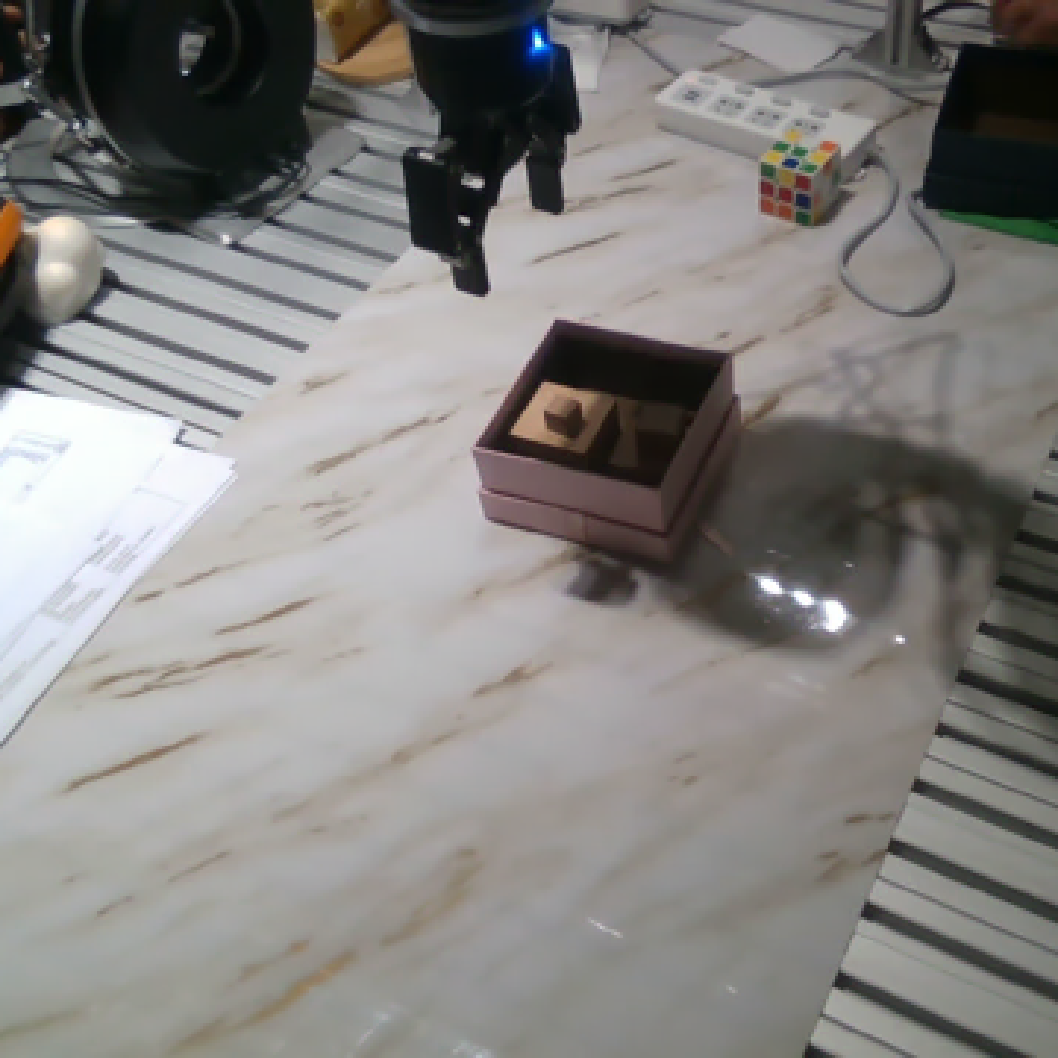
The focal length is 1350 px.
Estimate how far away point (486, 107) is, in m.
0.73
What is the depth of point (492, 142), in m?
0.76
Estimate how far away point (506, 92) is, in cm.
72.9
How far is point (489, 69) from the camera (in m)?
0.72
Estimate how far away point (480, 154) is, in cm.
75.8
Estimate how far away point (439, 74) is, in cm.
72.4
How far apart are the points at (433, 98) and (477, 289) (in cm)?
11.6
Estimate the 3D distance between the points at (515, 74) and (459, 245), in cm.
9.9
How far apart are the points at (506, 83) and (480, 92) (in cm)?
1.5
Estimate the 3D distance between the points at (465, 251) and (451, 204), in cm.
4.2
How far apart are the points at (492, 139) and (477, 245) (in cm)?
6.1
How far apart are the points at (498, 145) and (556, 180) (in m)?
0.09
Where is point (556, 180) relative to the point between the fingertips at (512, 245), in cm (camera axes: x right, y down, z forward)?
2.7, -4.2, 0.5
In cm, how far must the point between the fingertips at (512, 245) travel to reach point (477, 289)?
5.3
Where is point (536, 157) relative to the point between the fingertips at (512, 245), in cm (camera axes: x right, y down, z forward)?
1.5, -5.5, 0.0
